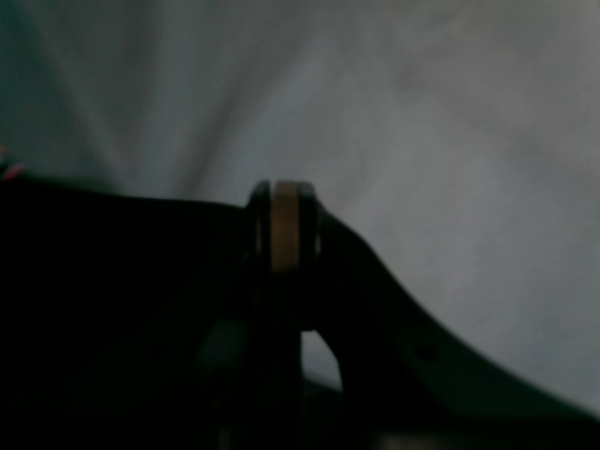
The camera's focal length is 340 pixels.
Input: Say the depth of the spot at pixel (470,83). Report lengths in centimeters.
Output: 22.6 centimeters.
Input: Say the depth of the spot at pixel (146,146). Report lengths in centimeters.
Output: 18.5 centimeters.
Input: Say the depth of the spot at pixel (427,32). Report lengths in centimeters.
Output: 21.9 centimeters.
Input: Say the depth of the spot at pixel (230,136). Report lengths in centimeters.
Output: 19.5 centimeters.
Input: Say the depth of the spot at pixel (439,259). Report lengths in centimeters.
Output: 22.4 centimeters.
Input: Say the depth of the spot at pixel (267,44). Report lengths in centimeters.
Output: 19.9 centimeters.
